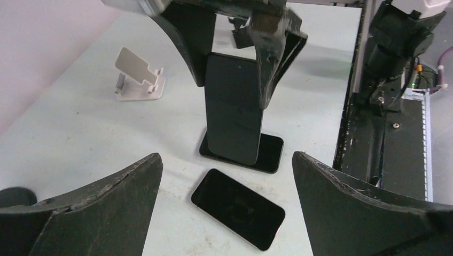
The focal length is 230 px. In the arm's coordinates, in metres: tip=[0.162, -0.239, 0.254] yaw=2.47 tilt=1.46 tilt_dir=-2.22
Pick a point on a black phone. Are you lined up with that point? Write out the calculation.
Black phone: at (252, 216)
Going straight down, the gripper lands at: (250, 225)
Error right in the picture ≈ 0.004 m
Error up in the picture ≈ 0.014 m
Picture right, in the arm's axes = (cos(yaw), sin(yaw)) = (cos(2.47), sin(2.47)) = (-0.783, 0.622)
Picture up, in the arm's axes = (-sin(yaw), cos(yaw)) = (-0.622, -0.783)
Move = error right × picture right + error up × picture up = 0.004 × (-0.783, 0.622) + 0.014 × (-0.622, -0.783) = (-0.012, -0.008) m
New position = tip + move = (0.162, -0.239) + (-0.012, -0.008) = (0.150, -0.247) m
Length of the move = √((-0.012)² + (-0.008)²) = 0.014 m
Lined up (within 0.02 m)? 0.014 < 0.02, so yes
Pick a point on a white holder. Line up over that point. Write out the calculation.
White holder: at (140, 82)
Going straight down, the gripper lands at: (250, 225)
Error right in the picture ≈ -0.211 m
Error up in the picture ≈ 0.277 m
Picture right, in the arm's axes = (cos(yaw), sin(yaw)) = (cos(2.47), sin(2.47)) = (-0.783, 0.622)
Picture up, in the arm's axes = (-sin(yaw), cos(yaw)) = (-0.622, -0.783)
Move = error right × picture right + error up × picture up = -0.211 × (-0.783, 0.622) + 0.277 × (-0.622, -0.783) = (-0.007, -0.348) m
New position = tip + move = (0.162, -0.239) + (-0.007, -0.348) = (0.155, -0.587) m
Length of the move = √((-0.007)² + (-0.348)²) = 0.348 m
Lined up before moving (within 0.02 m)? 0.348 ≥ 0.02, so no
